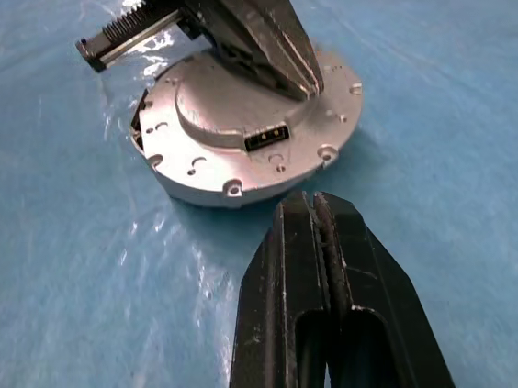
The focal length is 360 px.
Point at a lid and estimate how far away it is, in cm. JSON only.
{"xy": [246, 137], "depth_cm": 13.4}
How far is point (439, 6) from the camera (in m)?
0.23
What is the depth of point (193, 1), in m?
0.14
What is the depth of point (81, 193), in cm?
18.4
